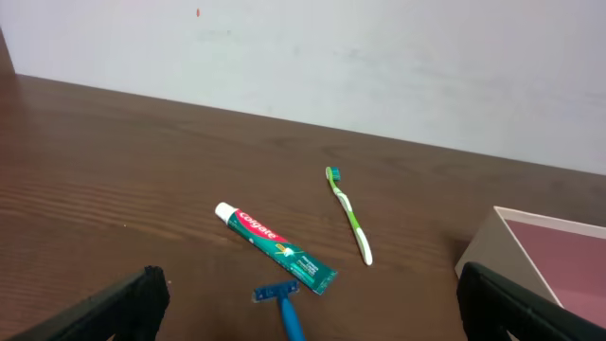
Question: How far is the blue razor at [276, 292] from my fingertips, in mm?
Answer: Approx. 200mm.

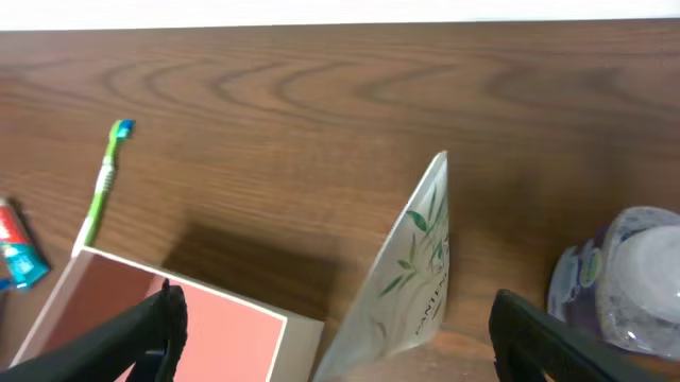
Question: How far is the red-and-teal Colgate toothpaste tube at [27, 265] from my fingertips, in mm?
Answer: Approx. 450mm.

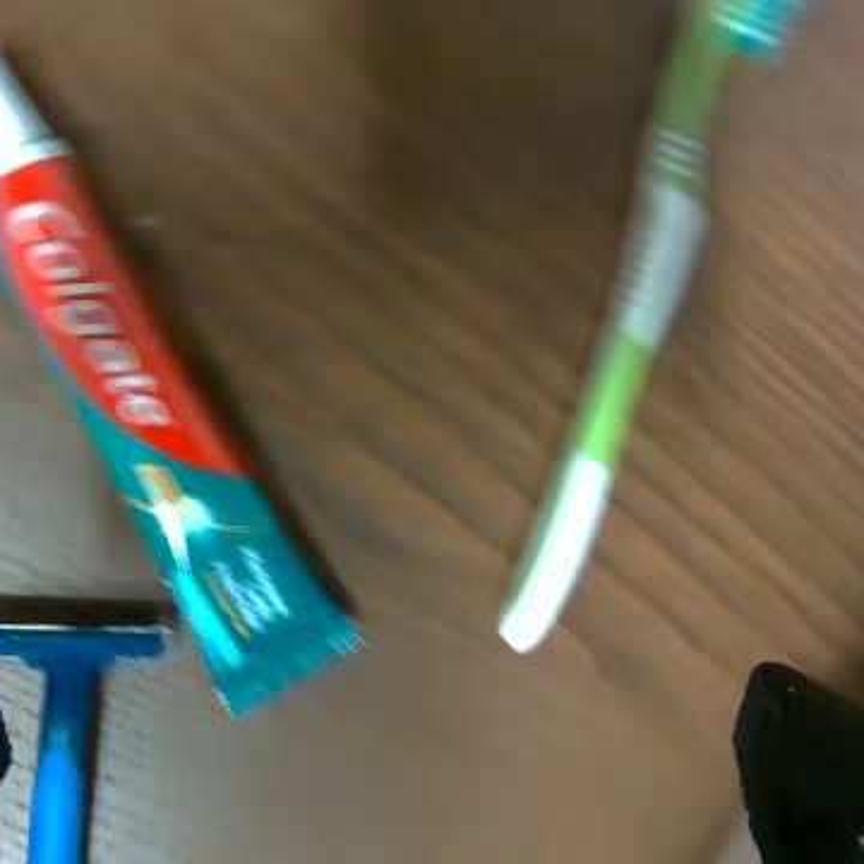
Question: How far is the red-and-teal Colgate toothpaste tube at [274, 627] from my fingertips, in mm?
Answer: Approx. 83mm.

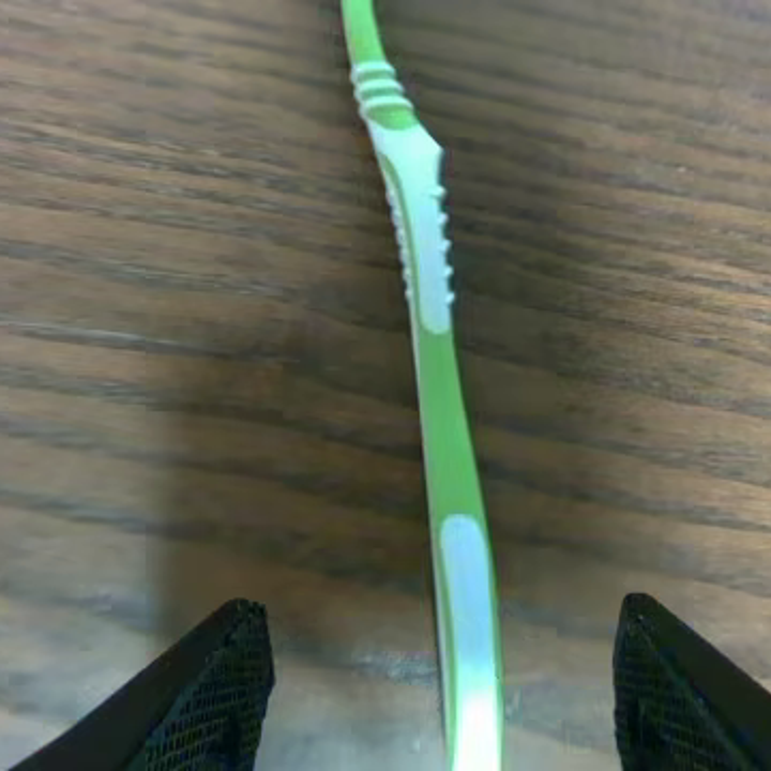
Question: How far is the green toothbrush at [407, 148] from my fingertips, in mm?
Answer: Approx. 82mm.

